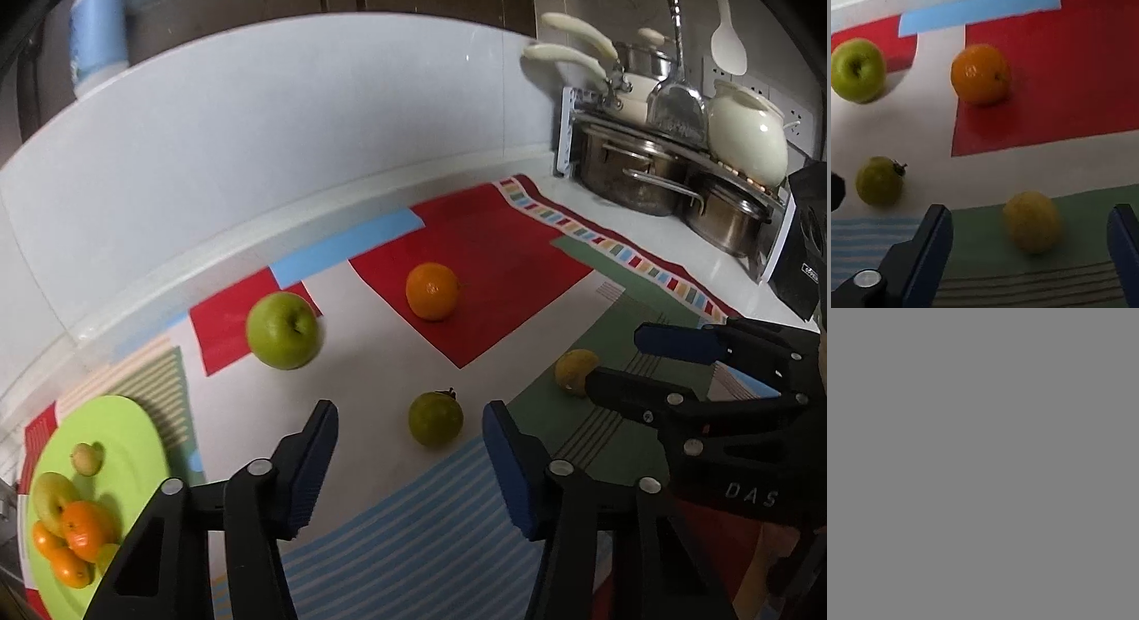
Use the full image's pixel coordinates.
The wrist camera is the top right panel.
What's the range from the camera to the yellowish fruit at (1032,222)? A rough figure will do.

15 centimeters.

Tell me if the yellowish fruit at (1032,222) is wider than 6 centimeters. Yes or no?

No.

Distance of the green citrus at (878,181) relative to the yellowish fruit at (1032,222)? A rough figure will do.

9 centimeters.

